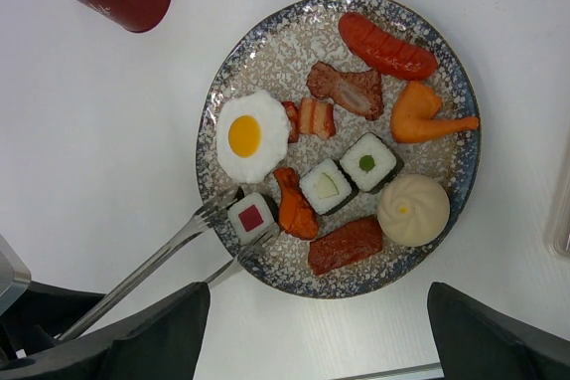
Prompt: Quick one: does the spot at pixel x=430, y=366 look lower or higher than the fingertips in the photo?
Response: In the photo, the spot at pixel x=430, y=366 appears lower than the fingertips.

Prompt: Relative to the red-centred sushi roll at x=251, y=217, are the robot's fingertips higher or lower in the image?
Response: The robot's fingertips are lower in the image.

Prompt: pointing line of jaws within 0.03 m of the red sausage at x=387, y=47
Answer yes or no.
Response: No

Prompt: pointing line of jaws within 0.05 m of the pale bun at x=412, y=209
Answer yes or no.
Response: No

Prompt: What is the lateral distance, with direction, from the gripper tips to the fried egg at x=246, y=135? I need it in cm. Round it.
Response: About 7 cm to the left.

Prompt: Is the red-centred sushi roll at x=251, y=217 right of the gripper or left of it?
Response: Left.

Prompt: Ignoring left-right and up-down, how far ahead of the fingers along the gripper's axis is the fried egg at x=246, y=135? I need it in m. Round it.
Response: About 0.24 m.

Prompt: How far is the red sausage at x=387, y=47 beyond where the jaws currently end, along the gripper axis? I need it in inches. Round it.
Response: The red sausage at x=387, y=47: 10 in.

